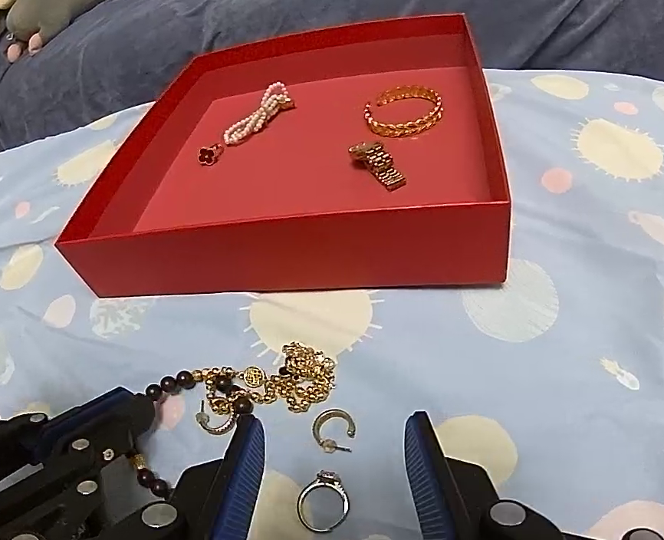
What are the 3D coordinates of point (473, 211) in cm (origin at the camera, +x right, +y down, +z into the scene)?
(5.6, -2.4, 18.1)

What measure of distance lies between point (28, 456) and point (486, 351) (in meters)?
0.201

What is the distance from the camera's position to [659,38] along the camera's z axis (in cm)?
58.0

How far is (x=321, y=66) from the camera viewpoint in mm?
382

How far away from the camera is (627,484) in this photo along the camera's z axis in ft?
0.460

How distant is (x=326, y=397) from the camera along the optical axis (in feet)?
0.645

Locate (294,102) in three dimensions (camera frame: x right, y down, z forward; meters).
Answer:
(-0.031, -0.140, 0.376)

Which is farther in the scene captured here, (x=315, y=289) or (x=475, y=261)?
(x=315, y=289)

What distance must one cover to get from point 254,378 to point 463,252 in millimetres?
110

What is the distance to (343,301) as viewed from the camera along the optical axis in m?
0.229

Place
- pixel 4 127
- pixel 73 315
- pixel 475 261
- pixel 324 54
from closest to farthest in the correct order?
pixel 475 261
pixel 73 315
pixel 324 54
pixel 4 127

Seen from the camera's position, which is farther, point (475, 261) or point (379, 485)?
point (475, 261)

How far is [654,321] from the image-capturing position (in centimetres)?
18.0

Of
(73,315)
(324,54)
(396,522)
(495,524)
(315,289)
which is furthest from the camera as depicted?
(324,54)

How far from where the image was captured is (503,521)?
0.072 metres

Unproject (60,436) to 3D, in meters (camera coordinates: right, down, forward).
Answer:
(-0.107, 0.063, 0.155)

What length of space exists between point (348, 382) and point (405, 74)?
0.275 m

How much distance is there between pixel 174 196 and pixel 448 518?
0.299 meters

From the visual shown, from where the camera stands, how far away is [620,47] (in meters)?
0.614

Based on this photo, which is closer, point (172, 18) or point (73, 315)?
point (73, 315)

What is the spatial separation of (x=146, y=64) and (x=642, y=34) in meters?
0.929

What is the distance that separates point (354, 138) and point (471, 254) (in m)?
0.155

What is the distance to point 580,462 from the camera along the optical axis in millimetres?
152
